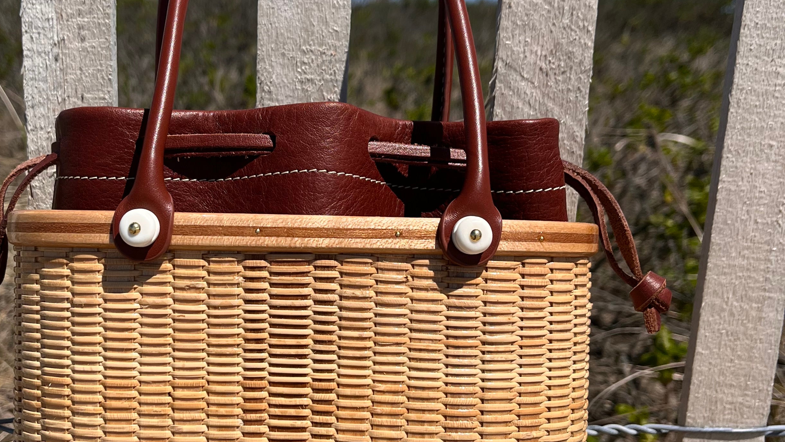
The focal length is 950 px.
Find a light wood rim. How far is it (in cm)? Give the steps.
Location: (297, 232)
Opposite edges: (12, 226), (597, 237)
Apparent size = √((597 - 12)² + (237 - 226)²) = 585 px
True size ≈ 21.7 cm
Depth = focal length · true size / apparent size = 950 · 21.7 / 585 = 35.2 cm
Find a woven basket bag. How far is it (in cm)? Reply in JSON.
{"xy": [299, 435], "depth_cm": 36.4}
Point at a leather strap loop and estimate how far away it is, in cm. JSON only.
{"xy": [179, 0], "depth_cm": 36.4}
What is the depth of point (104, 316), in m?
0.365
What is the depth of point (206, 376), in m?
0.364
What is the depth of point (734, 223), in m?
0.445
